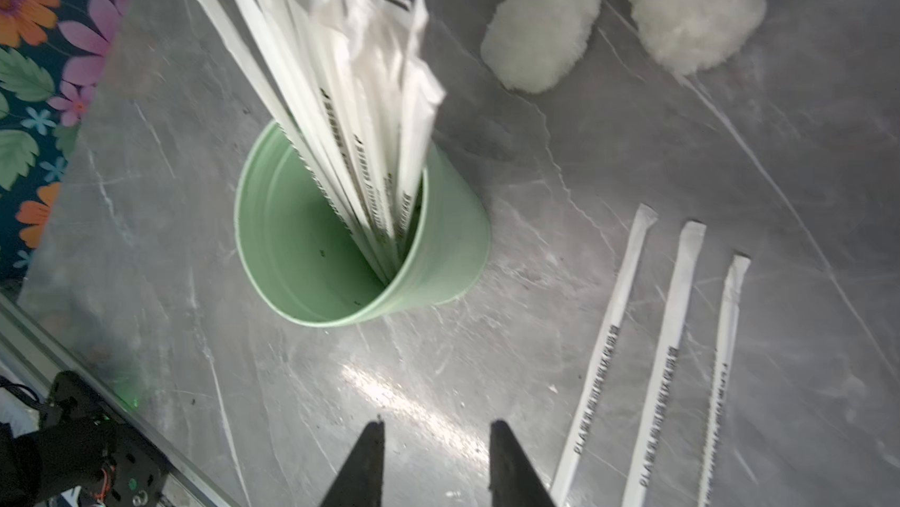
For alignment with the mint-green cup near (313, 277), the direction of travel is left.
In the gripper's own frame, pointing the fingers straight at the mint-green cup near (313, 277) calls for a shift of 0.068 m to the left and 0.024 m down.
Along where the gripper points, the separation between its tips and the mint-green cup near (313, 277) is 0.115 m.
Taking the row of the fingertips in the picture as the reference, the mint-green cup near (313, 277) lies above it.
